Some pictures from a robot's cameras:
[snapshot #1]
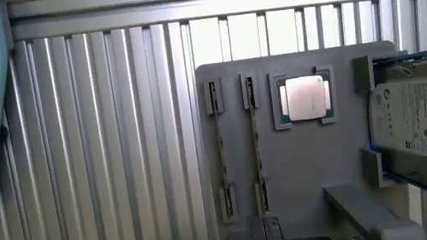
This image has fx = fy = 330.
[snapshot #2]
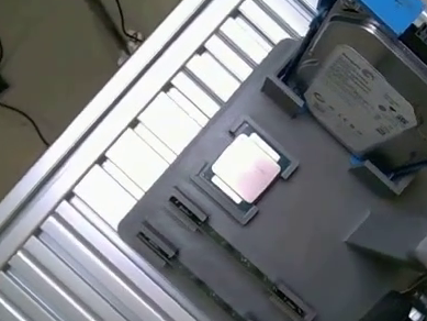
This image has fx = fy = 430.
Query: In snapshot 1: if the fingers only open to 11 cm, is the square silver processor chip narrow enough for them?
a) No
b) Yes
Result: b)
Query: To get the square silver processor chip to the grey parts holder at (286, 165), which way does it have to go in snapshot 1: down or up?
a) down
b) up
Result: a)
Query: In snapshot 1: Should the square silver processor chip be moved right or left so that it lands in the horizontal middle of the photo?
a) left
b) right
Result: a)
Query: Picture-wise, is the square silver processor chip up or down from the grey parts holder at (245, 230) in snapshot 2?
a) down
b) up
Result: b)
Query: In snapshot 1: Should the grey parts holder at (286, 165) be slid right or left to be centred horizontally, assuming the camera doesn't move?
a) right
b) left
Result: b)
